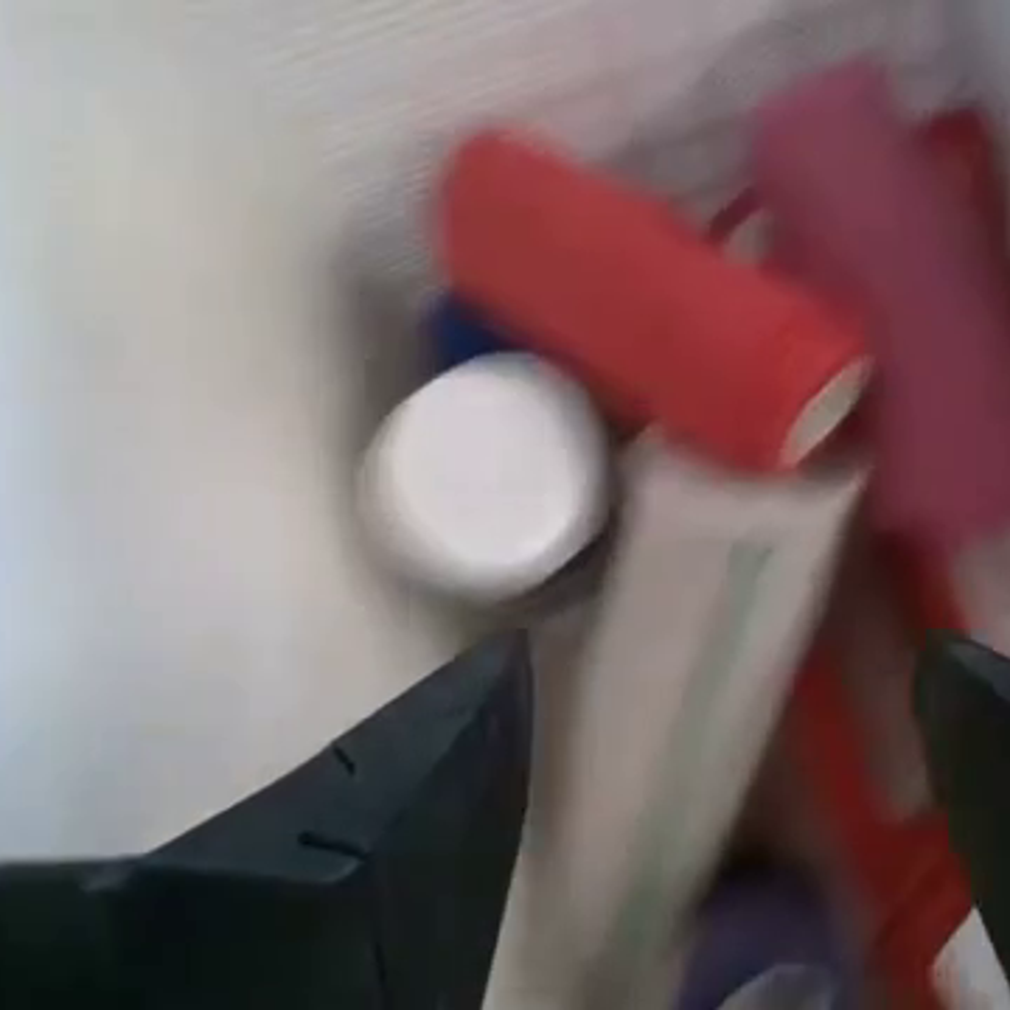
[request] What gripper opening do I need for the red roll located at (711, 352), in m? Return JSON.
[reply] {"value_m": 0.040}
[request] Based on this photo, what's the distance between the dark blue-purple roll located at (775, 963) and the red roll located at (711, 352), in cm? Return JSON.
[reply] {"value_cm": 13.7}
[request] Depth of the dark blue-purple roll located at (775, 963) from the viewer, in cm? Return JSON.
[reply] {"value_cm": 20.5}
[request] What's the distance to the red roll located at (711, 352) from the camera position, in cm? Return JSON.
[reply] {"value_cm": 18.2}
